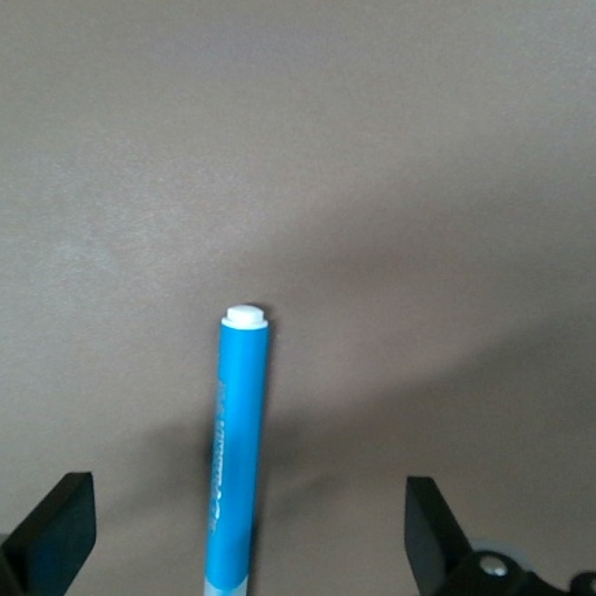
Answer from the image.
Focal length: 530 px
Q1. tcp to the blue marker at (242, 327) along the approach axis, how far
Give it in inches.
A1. 0.6

